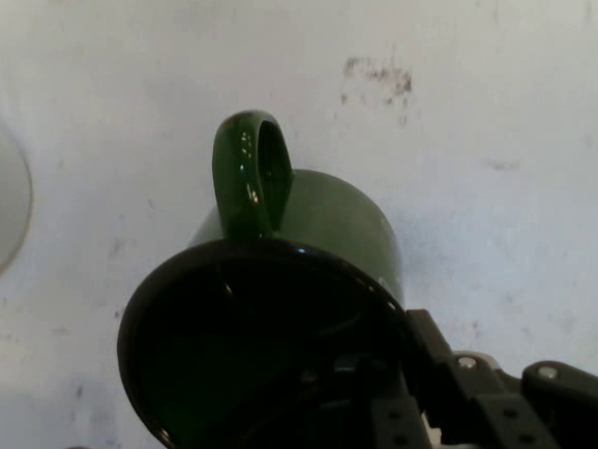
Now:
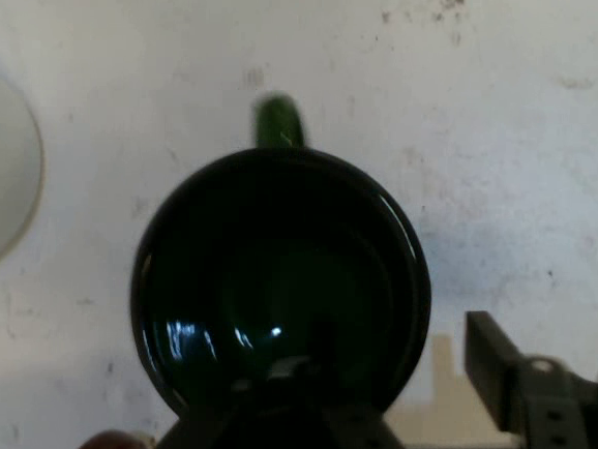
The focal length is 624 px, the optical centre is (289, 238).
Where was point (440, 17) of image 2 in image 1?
[390, 101]
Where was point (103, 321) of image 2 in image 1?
[76, 349]
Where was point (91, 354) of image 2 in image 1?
[62, 379]
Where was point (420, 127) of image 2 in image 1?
[370, 193]
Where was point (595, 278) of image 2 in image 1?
[512, 333]
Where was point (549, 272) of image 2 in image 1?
[474, 324]
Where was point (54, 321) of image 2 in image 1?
[30, 347]
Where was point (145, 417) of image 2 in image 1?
[109, 438]
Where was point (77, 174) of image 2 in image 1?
[62, 214]
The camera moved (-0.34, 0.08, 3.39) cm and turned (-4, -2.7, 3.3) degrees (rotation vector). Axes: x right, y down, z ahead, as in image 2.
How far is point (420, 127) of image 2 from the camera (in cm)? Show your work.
In image 1: (370, 193)
Lens distortion: small
Without the rotation = (370, 193) rotated by (4, 2.7, -3.3) degrees = (397, 143)
Disparity in x = 397 - 420 = -23 px
Pixels from centre = 397 - 289 = 108 px
Depth = (focal length * move right - pixels from centre * move ahead) / disparity = (624 * (-0.34) - 108 * 3.39) / (-23) = (-212.16 - 366.12) / (-23) = -578.28 / (-23) = 25.1 cm
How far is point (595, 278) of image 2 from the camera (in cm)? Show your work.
In image 1: (512, 333)
Lens distortion: small
Without the rotation = (512, 333) rotated by (4, 2.7, -3.3) degrees = (548, 276)
Disparity in x = 548 - 595 = -47 px
Pixels from centre = 548 - 289 = 259 px
Depth = (focal length * move right - pixels from centre * move ahead) / disparity = (624 * (-0.34) - 259 * 3.39) / (-47) = (-212.16 - 878.01) / (-47) = -1090.17 / (-47) = 23.2 cm
